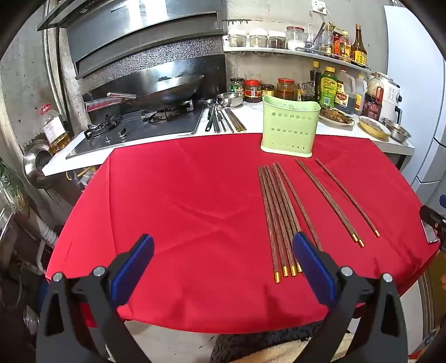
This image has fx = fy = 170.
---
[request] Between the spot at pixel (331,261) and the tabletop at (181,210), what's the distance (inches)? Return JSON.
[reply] {"value_in": 11.1}
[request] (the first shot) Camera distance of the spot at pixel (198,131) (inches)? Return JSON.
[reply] {"value_in": 22.1}
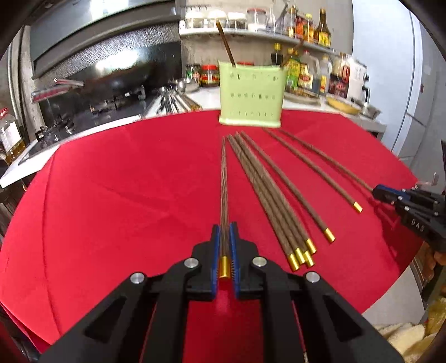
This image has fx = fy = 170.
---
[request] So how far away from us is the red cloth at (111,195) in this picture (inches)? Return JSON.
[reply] {"value_in": 7.9}
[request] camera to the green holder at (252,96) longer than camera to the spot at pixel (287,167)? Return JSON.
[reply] {"value": true}
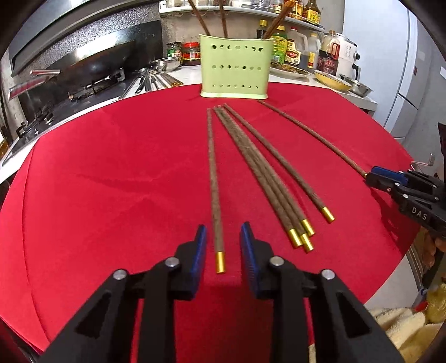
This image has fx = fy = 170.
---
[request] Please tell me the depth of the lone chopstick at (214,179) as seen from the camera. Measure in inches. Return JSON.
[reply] {"value_in": 6.7}
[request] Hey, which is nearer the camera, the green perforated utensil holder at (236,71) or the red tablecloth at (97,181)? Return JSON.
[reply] {"value": "red tablecloth"}
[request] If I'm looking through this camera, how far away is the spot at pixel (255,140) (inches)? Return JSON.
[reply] {"value_in": 8.5}
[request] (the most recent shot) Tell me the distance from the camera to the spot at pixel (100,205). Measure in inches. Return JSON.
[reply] {"value_in": 5.7}
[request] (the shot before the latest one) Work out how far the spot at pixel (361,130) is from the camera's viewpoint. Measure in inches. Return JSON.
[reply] {"value_in": 15.8}
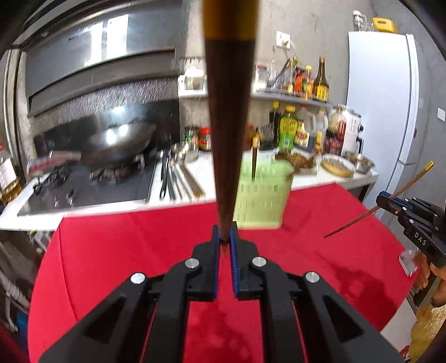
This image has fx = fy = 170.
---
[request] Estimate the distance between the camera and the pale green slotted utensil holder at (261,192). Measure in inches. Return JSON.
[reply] {"value_in": 13.6}
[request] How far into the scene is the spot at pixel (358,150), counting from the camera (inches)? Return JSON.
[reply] {"value_in": 30.7}
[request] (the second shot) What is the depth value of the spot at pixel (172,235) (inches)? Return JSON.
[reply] {"value_in": 6.5}
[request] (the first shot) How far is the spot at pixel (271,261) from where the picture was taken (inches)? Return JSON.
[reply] {"value_in": 9.1}
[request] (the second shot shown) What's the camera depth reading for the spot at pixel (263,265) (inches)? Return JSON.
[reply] {"value_in": 2.8}
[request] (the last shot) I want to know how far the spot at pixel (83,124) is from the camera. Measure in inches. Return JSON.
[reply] {"value_in": 23.6}
